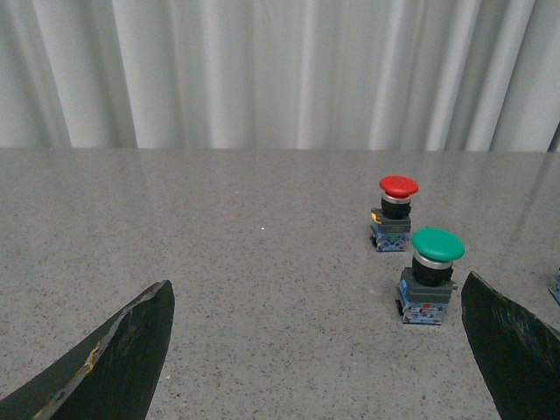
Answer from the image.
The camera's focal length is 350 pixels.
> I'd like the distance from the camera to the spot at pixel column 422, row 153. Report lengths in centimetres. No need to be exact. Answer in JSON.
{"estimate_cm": 67}
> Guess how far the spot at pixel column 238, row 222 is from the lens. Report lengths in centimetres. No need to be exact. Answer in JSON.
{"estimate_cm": 43}
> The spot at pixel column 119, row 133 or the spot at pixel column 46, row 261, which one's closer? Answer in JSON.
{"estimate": "spot at pixel column 46, row 261"}
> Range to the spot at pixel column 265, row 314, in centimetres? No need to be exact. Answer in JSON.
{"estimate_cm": 29}
